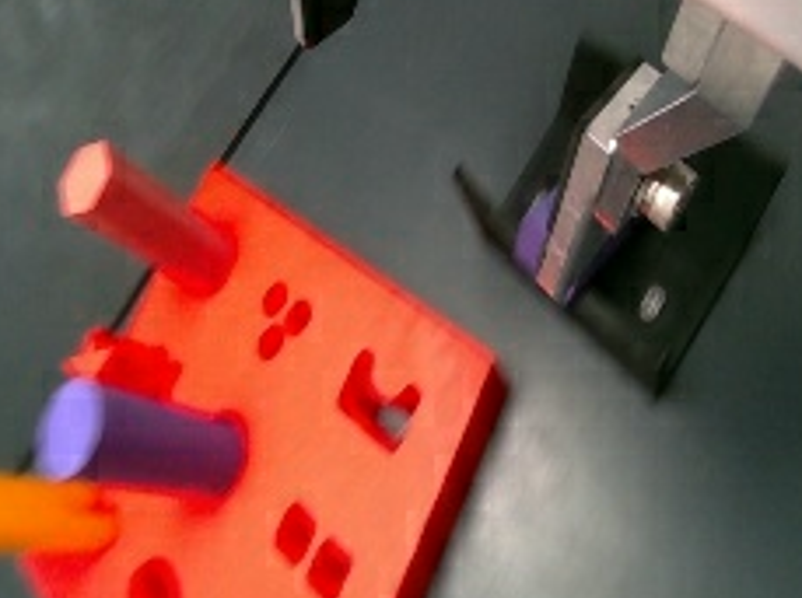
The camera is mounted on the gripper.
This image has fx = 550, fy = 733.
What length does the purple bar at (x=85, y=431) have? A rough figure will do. In the real world, the longest dimension of the purple bar at (x=85, y=431) is about 102 millimeters.
